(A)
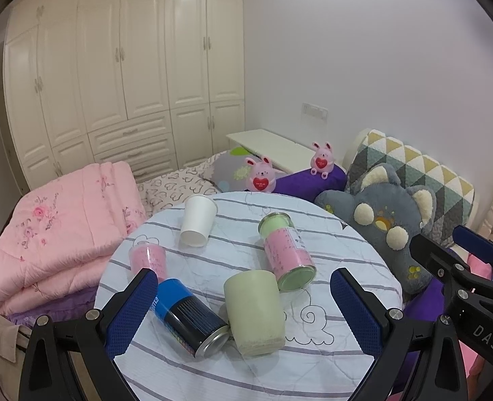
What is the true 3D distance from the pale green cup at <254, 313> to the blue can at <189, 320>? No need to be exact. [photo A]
79 mm.

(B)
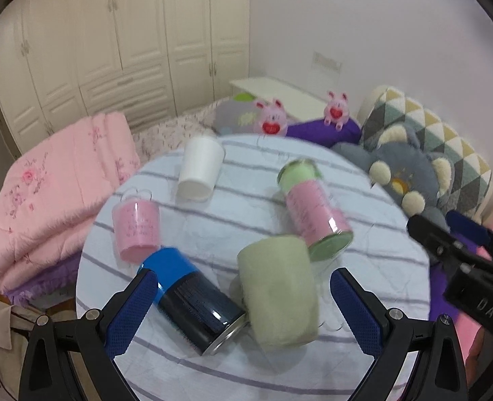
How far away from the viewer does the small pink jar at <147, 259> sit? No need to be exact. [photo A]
296 mm.

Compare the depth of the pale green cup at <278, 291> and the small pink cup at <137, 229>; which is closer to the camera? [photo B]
The pale green cup.

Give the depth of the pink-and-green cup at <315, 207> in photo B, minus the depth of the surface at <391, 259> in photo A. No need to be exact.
-412 mm.

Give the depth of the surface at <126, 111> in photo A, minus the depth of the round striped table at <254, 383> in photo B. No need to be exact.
1314 mm.

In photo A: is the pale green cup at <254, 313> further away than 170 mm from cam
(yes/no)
Yes.

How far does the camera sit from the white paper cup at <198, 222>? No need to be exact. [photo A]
380 mm.

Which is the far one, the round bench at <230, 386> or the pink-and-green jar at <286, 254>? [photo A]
The pink-and-green jar.

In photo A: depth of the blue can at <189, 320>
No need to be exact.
217 mm.

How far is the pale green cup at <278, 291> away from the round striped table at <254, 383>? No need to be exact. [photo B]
110 mm.

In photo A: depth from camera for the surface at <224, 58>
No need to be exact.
1675 mm.

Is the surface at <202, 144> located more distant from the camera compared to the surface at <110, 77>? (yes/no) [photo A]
Yes.

